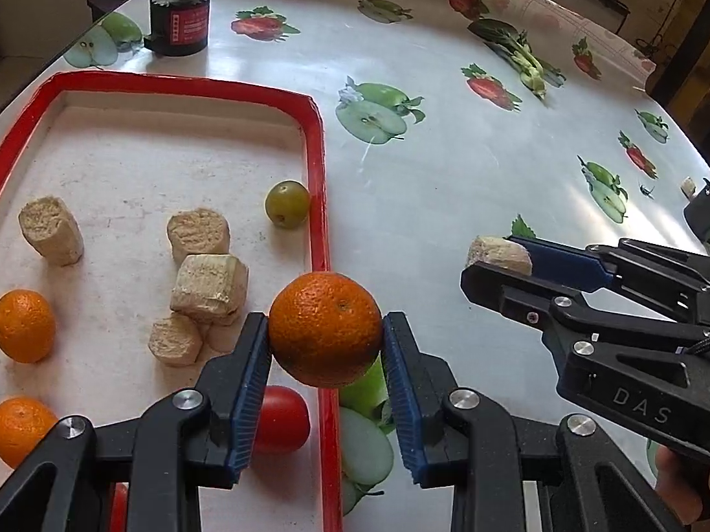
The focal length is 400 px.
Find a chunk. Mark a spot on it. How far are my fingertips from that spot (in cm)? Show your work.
Where the fingertips would meet: pixel (323, 324), depth ≈ 13.1 cm
Chunk: pixel (209, 291), depth ≈ 16.8 cm
Ahead = object depth - fingertip depth = 16.8 - 13.1 = 3.7 cm
Right of the fingertips ≈ -5.0 cm
Down from the fingertips ≈ -0.4 cm
Distance = sqrt(ahead^2 + right^2 + down^2) = sqrt(3.7^2 + (-5.0)^2 + (-0.4)^2) = 6.2 cm
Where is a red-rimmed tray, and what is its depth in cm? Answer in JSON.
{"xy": [130, 147], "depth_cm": 24.7}
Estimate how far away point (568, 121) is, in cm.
42.8
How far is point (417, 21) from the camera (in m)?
0.506
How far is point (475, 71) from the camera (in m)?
0.441
